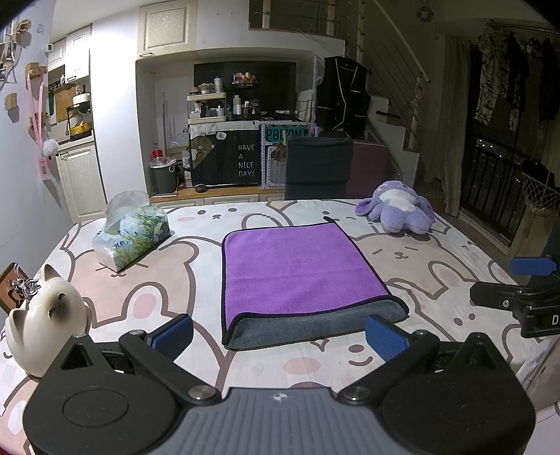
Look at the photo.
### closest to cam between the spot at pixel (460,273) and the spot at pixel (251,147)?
The closer one is the spot at pixel (460,273).

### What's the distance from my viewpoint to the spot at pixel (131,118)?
The spot at pixel (131,118) sits about 164 cm away.

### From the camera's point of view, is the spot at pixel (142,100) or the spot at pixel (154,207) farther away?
The spot at pixel (142,100) is farther.

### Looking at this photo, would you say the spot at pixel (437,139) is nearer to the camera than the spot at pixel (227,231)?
no

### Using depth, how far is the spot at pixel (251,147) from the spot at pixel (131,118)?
roughly 106 cm

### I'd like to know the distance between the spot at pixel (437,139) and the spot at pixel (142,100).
~314 cm

